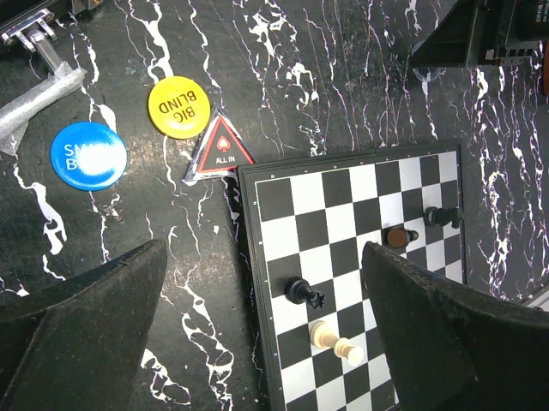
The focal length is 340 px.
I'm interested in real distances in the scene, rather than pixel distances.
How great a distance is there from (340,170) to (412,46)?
0.203 metres

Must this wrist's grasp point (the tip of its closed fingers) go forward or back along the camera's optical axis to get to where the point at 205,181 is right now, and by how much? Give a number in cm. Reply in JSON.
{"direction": "forward", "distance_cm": 14.2}

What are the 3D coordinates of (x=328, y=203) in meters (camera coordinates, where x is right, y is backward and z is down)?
(0.059, -0.330, -0.005)

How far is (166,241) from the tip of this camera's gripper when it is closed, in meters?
0.153

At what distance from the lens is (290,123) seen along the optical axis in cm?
32.9

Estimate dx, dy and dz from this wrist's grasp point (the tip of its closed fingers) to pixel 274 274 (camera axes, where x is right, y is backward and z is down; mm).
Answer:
(8, -156, 42)

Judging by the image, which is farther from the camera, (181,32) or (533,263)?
(533,263)

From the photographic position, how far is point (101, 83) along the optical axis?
0.249m

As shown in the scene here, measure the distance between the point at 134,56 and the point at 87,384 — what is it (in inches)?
9.66

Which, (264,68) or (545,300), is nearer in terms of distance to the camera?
(264,68)

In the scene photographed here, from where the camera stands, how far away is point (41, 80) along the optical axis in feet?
0.758

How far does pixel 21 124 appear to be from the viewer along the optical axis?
224mm

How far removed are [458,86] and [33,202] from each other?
0.504 metres

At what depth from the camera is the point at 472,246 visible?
1.593 ft

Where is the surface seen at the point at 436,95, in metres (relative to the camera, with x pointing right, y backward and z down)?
(0.217, -0.431, -0.146)

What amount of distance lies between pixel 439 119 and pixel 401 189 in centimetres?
13.4

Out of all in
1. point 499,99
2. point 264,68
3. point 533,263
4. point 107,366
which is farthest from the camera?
point 533,263

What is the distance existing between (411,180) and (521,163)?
0.968 feet

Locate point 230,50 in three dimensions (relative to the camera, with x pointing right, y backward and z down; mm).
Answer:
(-34, -296, -139)

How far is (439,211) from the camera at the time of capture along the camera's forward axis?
1.273ft

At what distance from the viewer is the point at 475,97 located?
47.2cm

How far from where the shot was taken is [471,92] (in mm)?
467

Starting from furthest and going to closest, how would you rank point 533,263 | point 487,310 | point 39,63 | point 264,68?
point 533,263, point 264,68, point 39,63, point 487,310

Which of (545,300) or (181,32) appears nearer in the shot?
(181,32)

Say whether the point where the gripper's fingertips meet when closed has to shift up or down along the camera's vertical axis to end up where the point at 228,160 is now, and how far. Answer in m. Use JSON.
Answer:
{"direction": "up", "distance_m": 0.059}

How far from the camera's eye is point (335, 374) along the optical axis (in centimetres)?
34.6
